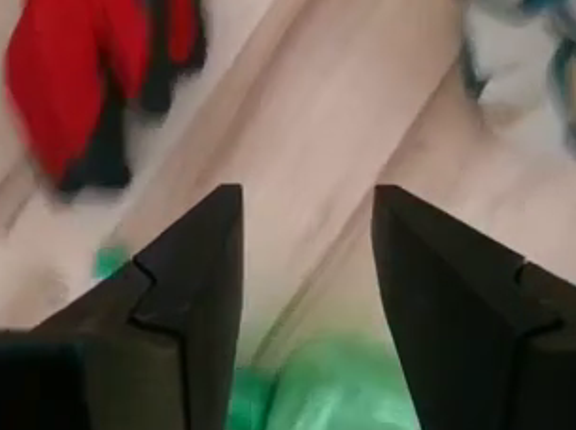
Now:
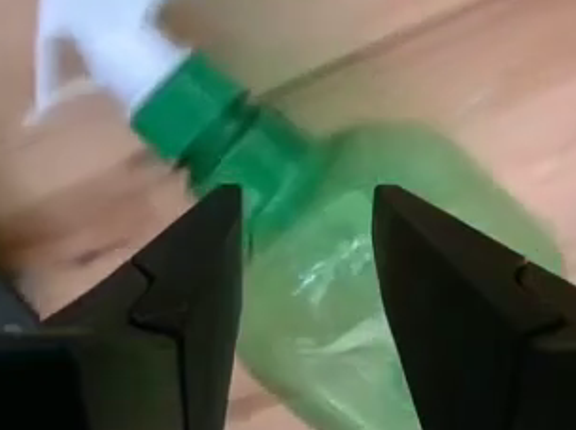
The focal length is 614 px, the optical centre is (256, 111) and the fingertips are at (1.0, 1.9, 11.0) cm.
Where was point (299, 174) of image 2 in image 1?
[258, 406]
